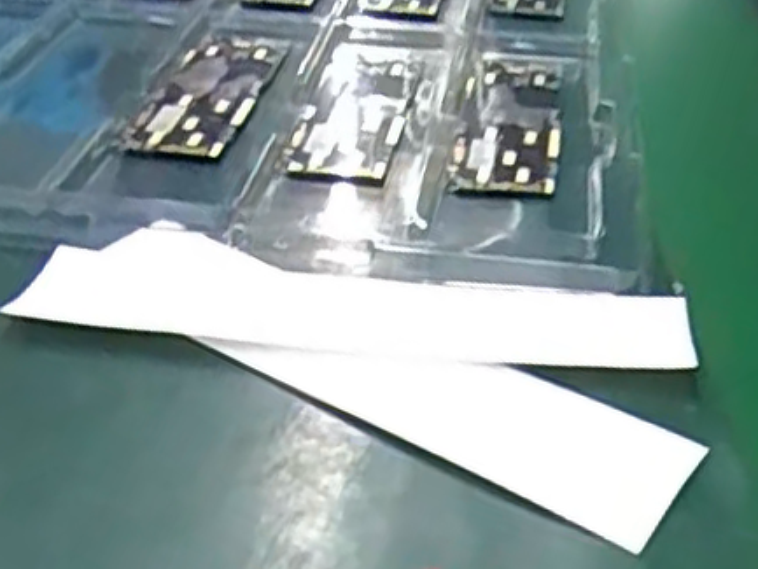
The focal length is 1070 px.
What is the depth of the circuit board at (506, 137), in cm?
48.0
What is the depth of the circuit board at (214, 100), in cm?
49.0
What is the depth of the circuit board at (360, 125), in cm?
48.7
